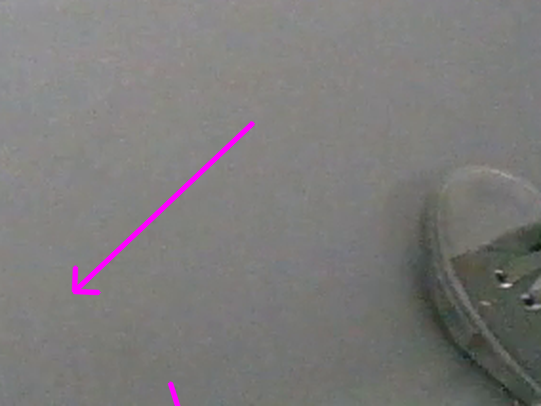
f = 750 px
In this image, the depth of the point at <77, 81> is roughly 49.0 centimeters.
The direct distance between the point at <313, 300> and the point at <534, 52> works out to 24.2 centimeters.
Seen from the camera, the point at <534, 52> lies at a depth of 50.2 centimeters.
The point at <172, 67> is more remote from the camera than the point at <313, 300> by 11.0 centimeters.
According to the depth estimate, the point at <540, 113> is 46.8 centimeters from the camera.
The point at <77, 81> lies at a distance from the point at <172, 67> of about 6.1 centimeters.
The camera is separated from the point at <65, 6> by 53.6 centimeters.
